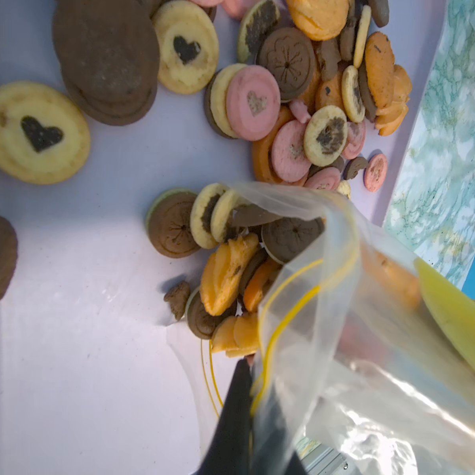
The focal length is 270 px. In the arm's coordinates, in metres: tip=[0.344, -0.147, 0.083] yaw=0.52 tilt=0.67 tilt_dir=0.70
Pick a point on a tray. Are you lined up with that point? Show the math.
Tray: at (80, 398)
Going straight down, the gripper lands at: (172, 289)
Gap right in the picture ≈ -0.050 m
Gap up in the picture ≈ -0.043 m
Picture right, in the arm's axes = (cos(yaw), sin(yaw)) = (cos(0.52), sin(0.52)) = (0.868, 0.497)
Picture up, in the arm's axes = (-sin(yaw), cos(yaw)) = (-0.497, 0.868)
Move = gap right × picture right + gap up × picture up = -0.050 × (0.868, 0.497) + (-0.043) × (-0.497, 0.868) = (-0.022, -0.062) m
Goal = tip + move = (0.344, -0.147) + (-0.022, -0.062) = (0.322, -0.209) m
Distance to move = √((-0.022)² + (-0.062)²) = 0.066 m
Lined up (within 0.02 m)? 0.066 ≥ 0.02, so no
